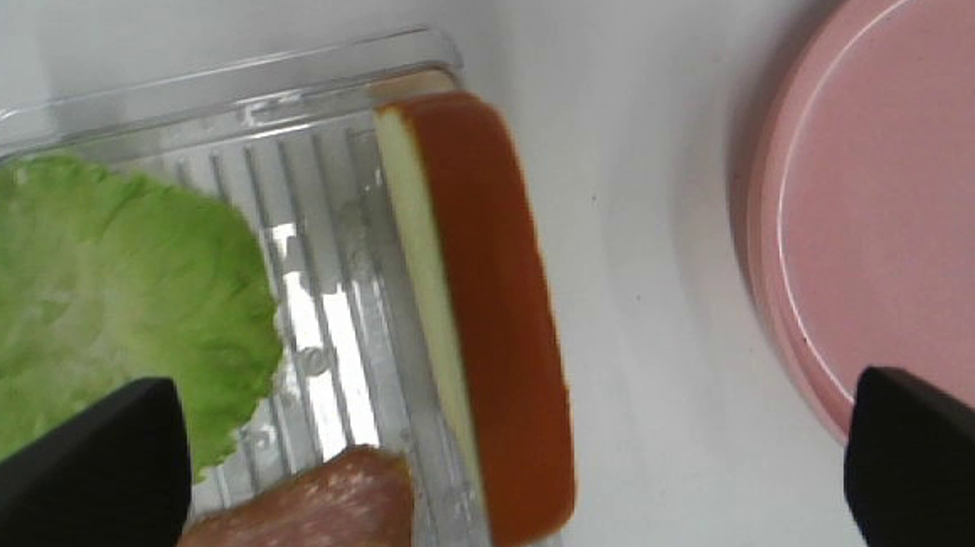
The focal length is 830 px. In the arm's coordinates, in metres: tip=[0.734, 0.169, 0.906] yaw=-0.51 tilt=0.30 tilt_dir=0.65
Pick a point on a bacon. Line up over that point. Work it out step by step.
Bacon: pixel (320, 541)
Spot straight below the gripper: (491, 370)
Offset right in the image ≈ -0.041 m
Offset up in the image ≈ -0.094 m
Image right, in the arm's axes = (cos(yaw), sin(yaw)) = (cos(-0.51), sin(-0.51)) = (0.873, -0.488)
Image up, in the arm's axes = (-sin(yaw), cos(yaw)) = (0.488, 0.873)
Move = offset right * image right + offset up * image up = -0.041 * (0.873, -0.488) + (-0.094) * (0.488, 0.873) = (-0.082, -0.062) m
New position = tip + move = (0.734, 0.169) + (-0.082, -0.062) = (0.652, 0.107) m
Distance to move = sqrt((-0.082)^2 + (-0.062)^2) = 0.103 m
Lined up already (within 0.02 m)? 0.103 >= 0.02, so no
